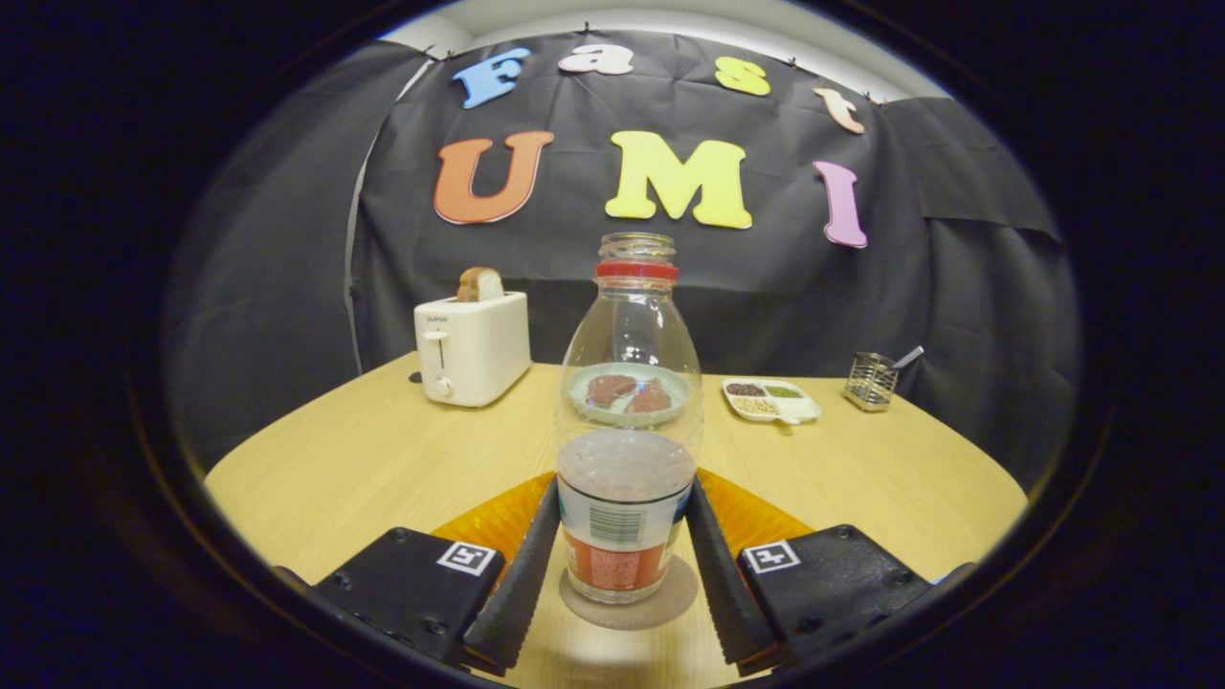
<question>Of the white divided dish at (797, 408) and the plate at (639, 371), which lies nearer to the camera? Reply in plain English.</question>
<answer>The plate is nearer.</answer>
<question>Work out which of the bottle and the white toaster is closer to the camera. Reply in plain English.</question>
<answer>The bottle is closer.</answer>
<question>How long is the plate at (639, 371), measured along its longest visible side? Reply in plain English.</question>
<answer>It's about 0.040 meters long.</answer>
